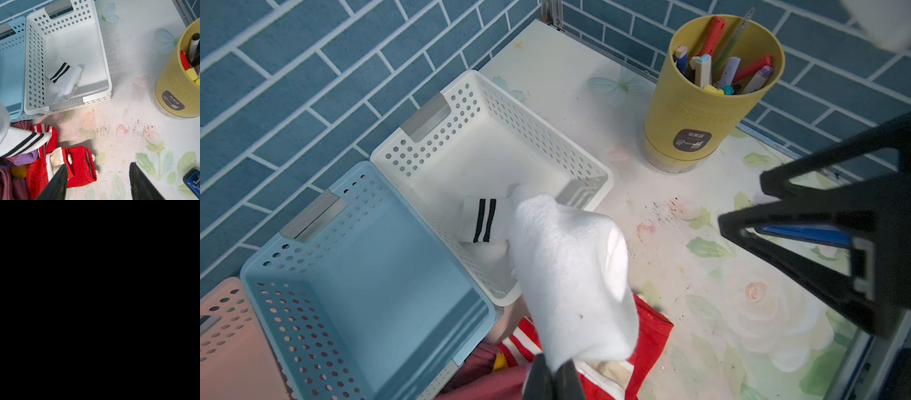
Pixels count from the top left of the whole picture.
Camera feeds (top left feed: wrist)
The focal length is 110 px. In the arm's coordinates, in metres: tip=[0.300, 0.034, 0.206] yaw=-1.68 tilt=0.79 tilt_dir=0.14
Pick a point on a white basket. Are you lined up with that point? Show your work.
White basket: at (31, 69)
Going straight down, the gripper lands at: (114, 149)
Offset right in the image ≈ -0.217 m
Offset up in the image ≈ 0.197 m
Image right, in the arm's axes = (cos(yaw), sin(yaw)) = (cos(-1.68), sin(-1.68)) = (-0.109, -0.994)
Image up, in the arm's axes = (-sin(yaw), cos(yaw)) = (0.994, -0.109)
Move = offset right * image right + offset up * image up = -0.217 * (-0.109, -0.994) + 0.197 * (0.994, -0.109) = (0.219, 0.194) m
New position = tip + move = (0.300, 0.034) + (0.219, 0.194) = (0.519, 0.228) m
Length of the move = sqrt(0.219^2 + 0.194^2) = 0.293 m
Lined up (within 0.02 m)? 0.293 >= 0.02, so no
